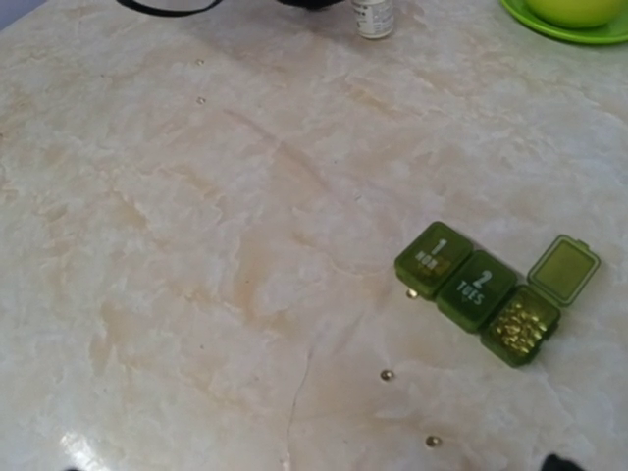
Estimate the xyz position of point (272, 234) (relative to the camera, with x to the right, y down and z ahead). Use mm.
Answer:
(-24, -1, 323)

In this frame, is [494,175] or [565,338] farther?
[494,175]

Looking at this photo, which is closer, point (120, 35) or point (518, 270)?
point (518, 270)

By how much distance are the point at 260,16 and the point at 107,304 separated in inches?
12.66

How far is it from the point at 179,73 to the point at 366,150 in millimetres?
204

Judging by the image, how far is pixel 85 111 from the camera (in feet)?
1.418

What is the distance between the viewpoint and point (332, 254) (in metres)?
0.308

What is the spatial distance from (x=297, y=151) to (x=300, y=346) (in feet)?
0.490

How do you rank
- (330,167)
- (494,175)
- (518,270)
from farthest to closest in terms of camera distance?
(330,167) → (494,175) → (518,270)

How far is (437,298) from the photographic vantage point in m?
0.256

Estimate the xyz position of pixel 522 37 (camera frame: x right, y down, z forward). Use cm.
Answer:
(18.7, -17.4, 40.2)

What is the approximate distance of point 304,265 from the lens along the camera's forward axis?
30.6cm

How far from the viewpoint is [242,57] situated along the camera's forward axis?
43.8 centimetres

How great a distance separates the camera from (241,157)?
1.200 ft

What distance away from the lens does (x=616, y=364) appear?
0.241 m

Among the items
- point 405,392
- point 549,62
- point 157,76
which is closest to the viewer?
point 405,392

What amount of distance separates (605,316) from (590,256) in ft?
0.117

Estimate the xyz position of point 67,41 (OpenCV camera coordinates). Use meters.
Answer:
(-0.277, -0.222, 0.517)

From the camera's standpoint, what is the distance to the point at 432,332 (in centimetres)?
27.0

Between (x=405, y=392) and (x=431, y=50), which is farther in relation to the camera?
(x=431, y=50)

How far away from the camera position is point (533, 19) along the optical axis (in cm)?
40.0

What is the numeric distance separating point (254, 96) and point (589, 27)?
11.64 inches

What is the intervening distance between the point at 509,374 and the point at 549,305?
0.042 metres
